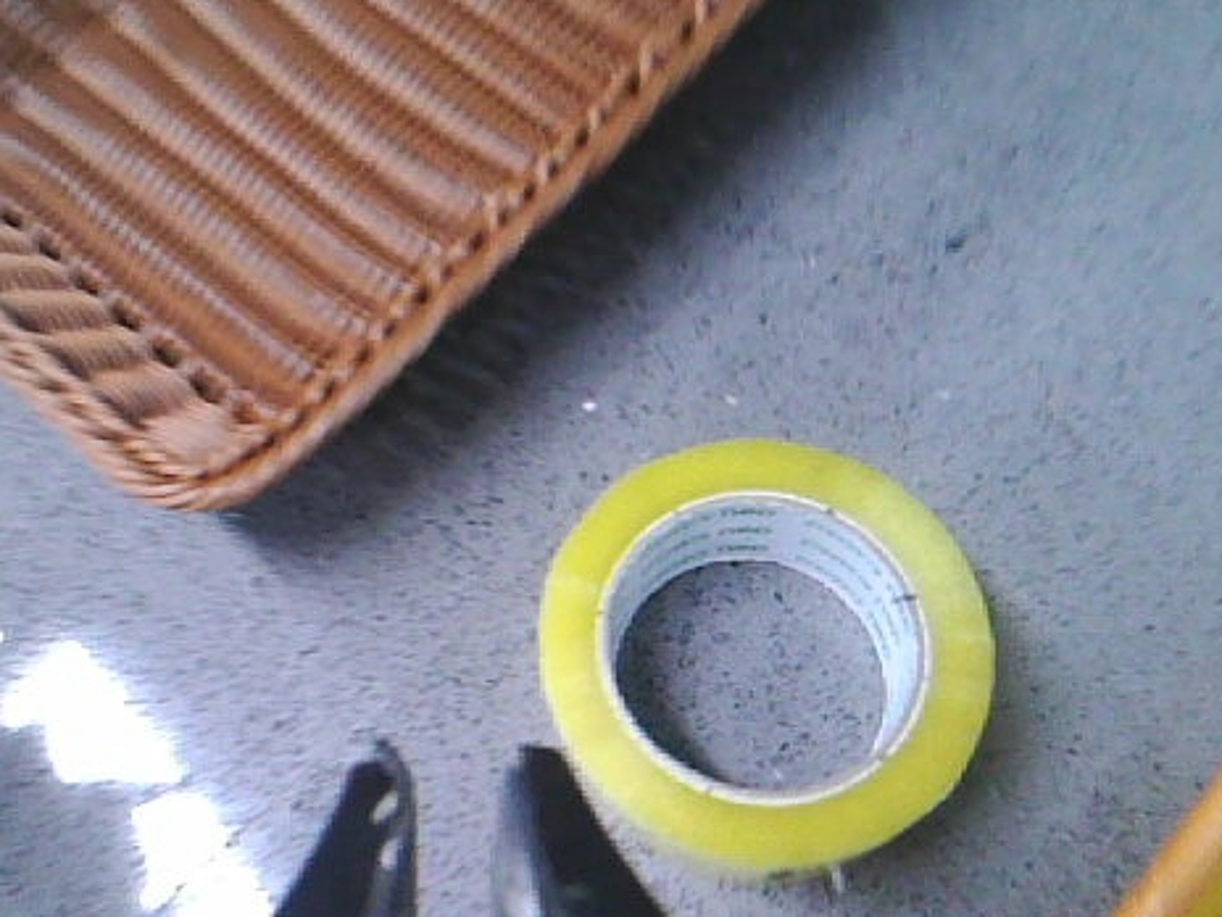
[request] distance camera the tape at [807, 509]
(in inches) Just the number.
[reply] 13.6
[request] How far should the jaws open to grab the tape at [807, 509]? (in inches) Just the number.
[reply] 4.4
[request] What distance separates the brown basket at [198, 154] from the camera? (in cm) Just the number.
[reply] 46.1
